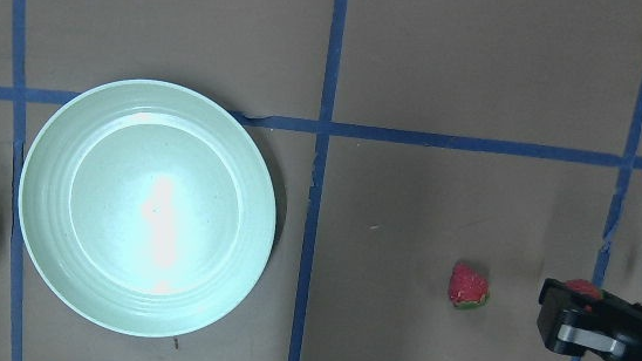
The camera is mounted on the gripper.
The red strawberry near (469, 286) vs the plate near (147, 202): which is smaller in real life? The red strawberry
When the red strawberry near (469, 286) is moved to the plate near (147, 202), does it go right or left in the photo? Left
Within the camera frame, is the red strawberry near (469, 286) situated up or down from the plate near (147, 202)? Down
